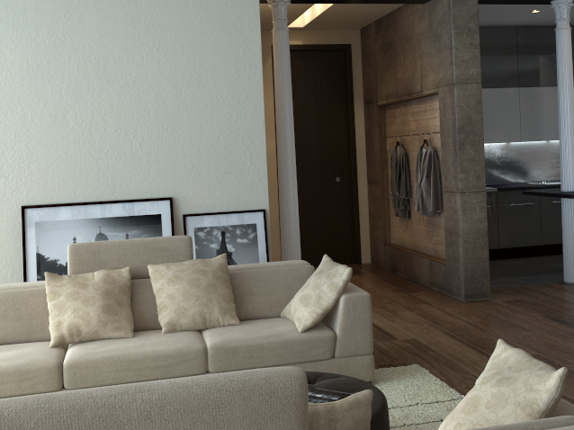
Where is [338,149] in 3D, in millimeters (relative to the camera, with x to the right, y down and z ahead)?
(661, -833, 10139)

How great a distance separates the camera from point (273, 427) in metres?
1.92

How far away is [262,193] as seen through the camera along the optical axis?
6935 millimetres

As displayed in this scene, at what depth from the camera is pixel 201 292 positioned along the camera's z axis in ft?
16.7

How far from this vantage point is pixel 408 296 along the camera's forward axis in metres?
7.85

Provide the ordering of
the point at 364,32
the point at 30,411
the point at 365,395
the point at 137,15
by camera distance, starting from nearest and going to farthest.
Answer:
the point at 30,411 < the point at 365,395 < the point at 137,15 < the point at 364,32

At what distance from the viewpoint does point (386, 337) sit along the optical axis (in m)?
6.20

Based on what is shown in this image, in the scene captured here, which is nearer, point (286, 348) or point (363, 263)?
point (286, 348)

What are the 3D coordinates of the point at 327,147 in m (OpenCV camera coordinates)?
(0.51, -0.85, 10.11)

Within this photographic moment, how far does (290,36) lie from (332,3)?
227 cm

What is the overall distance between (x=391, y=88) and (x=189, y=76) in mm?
3000

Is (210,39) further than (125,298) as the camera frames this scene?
Yes

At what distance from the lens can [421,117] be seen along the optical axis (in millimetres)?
8393

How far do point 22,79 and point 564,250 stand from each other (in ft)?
17.8

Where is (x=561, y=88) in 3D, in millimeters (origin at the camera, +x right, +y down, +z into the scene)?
(2803, -1286, 7912)

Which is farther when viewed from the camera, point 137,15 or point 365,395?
point 137,15

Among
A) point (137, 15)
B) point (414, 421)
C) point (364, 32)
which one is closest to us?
point (414, 421)

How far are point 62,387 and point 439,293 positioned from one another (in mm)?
4306

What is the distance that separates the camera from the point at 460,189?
728cm

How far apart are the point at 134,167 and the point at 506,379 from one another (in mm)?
4663

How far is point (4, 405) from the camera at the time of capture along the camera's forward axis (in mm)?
1818

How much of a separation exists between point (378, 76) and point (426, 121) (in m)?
1.38

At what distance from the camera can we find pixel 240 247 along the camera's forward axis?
6.86m
